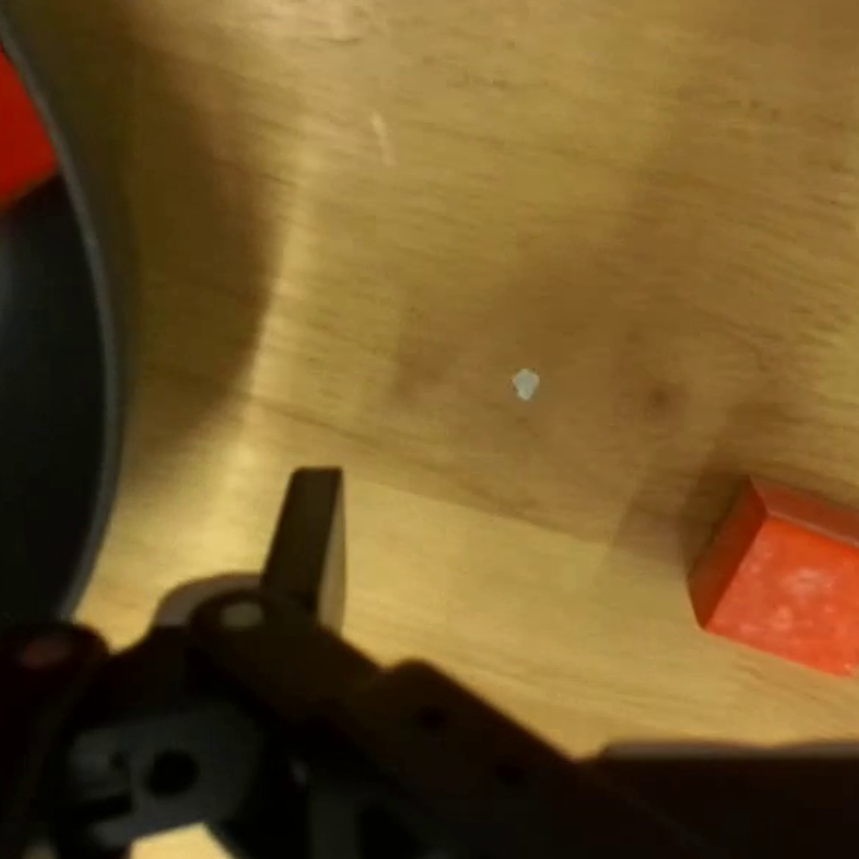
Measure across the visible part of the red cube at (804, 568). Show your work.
True size ≈ 3.1 cm
Opposite edges: (773, 656), (829, 501)
Size in the image = √((829 − 773)² + (656 − 501)²) = 165 px
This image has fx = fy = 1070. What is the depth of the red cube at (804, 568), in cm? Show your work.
Depth = focal length × true size / size in the image = 1070 × 3.1 / 165 = 20.1 cm
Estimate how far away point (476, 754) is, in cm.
8.6
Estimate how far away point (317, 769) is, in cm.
9.4
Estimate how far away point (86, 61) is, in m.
0.183
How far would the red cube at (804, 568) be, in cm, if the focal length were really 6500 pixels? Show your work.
Depth = focal length × true size / size in the image = 6500 × 3.1 / 165 = 122.1 cm
